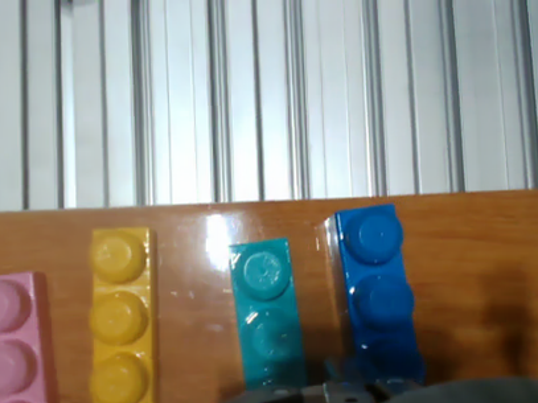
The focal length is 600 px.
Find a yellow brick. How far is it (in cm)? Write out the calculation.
Pixel: (123, 317)
Opposite edges: (94, 352), (153, 352)
Span in pixels = 153 - 94 = 59 px
Actual span ≈ 3.0 cm
Distance = focal length × actual span / span in pixels = 600 × 3.0 / 59 = 30.5 cm
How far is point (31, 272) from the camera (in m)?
0.318
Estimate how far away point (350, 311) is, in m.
0.299
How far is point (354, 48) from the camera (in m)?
0.351
